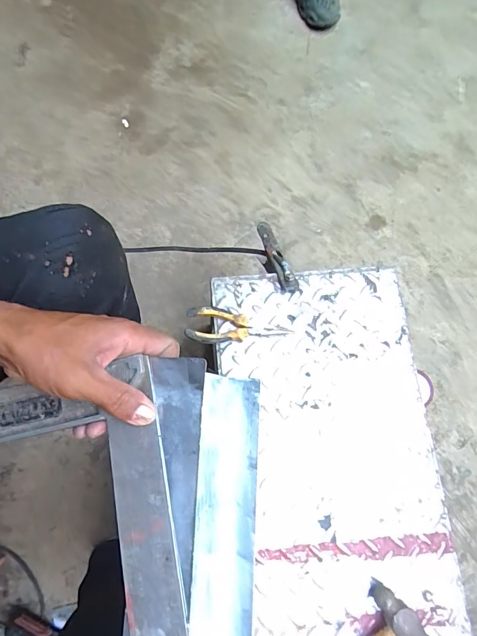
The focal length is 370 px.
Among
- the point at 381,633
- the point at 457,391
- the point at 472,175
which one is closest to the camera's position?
the point at 381,633

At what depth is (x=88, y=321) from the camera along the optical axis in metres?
0.279

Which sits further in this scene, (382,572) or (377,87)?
(377,87)

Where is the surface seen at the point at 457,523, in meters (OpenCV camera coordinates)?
(0.464, 0.437, 0.798)

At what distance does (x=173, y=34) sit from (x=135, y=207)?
49.5 cm

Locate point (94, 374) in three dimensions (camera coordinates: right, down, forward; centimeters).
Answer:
(-10.3, 4.0, 26.4)

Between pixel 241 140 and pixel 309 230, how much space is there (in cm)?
29.8

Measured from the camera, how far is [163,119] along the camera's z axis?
0.979 m

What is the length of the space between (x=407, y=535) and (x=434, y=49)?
4.392ft

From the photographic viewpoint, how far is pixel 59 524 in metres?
0.745

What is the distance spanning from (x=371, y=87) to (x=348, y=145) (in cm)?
20.5

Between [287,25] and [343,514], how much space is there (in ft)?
4.174

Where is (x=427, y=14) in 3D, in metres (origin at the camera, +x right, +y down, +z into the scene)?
(0.586, -0.942, 1.208)

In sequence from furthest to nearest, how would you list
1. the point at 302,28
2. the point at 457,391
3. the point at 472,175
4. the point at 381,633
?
the point at 302,28 > the point at 472,175 > the point at 457,391 > the point at 381,633

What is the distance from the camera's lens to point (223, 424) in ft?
1.721

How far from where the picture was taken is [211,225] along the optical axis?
95.3 centimetres

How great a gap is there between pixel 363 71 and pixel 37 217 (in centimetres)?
110.6

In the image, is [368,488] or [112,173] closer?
[368,488]

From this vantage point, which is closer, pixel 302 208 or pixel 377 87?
pixel 302 208

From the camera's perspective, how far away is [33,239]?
0.316 metres

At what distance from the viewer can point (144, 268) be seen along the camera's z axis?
89.8 cm

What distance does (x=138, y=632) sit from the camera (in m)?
0.253

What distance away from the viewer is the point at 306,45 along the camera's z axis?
1104mm
